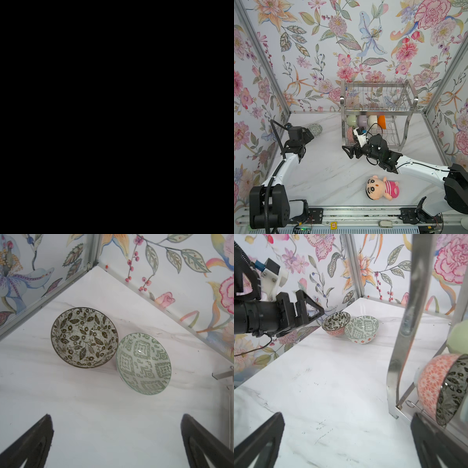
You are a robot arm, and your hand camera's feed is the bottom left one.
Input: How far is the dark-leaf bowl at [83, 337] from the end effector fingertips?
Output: The fingertips are 21.5 centimeters from the dark-leaf bowl at [83, 337].
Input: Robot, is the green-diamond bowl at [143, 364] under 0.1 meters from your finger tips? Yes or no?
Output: No.
